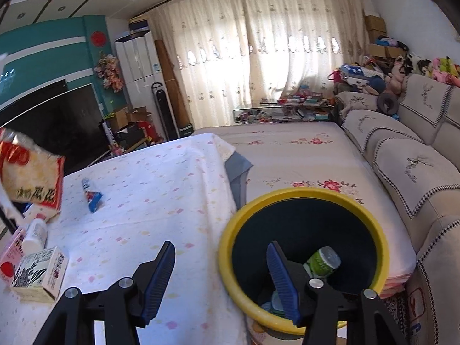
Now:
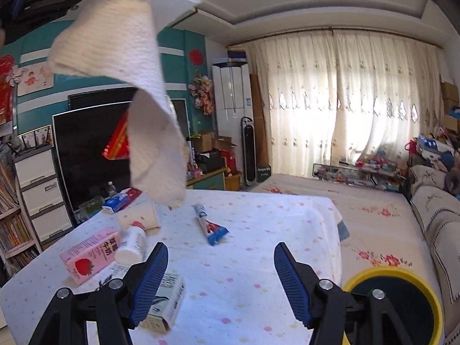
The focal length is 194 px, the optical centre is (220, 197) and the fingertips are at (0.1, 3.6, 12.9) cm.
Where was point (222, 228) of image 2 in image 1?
[97, 193]
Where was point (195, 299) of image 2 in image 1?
[74, 265]
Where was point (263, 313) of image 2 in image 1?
[120, 264]
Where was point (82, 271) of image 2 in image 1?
[8, 273]
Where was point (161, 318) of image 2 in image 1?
[42, 287]
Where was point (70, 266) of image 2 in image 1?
out of view
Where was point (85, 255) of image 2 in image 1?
[5, 259]
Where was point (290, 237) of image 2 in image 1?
[162, 182]
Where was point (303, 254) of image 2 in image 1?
[169, 195]
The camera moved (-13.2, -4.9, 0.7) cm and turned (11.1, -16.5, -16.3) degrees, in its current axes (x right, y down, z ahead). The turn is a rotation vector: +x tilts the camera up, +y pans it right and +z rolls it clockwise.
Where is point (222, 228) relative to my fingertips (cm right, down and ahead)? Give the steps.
Match in image 1: (97, 193)
Lens distortion: too large to triangulate
Estimated depth ≈ 34.8 cm
Right of the camera = (x - centre x) * depth / focal length = (222 - 220) * 34.8 / 194 = 0.4 cm
Down from the camera = (y - centre y) * depth / focal length = (228 - 197) * 34.8 / 194 = 5.6 cm
From the fingertips = (right, down, depth) - fingertips = (0.4, 5.6, 34.8) - (0.1, 3.6, 12.9) = (0.3, 2.0, 21.9) cm
Would the fingertips close on that exact spot? no
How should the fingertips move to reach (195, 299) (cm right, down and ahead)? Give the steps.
Match in image 1: (74, 265)
Lens distortion: too large to triangulate
Estimated depth ≈ 22.7 cm
Right of the camera ≈ -3.3 cm
Down from the camera ≈ 13.4 cm
From the fingertips = (right, down, depth) - fingertips = (-3.3, 13.4, 22.7) - (0.1, 3.6, 12.9) = (-3.4, 9.8, 9.8) cm
Would the fingertips close on that exact spot? no
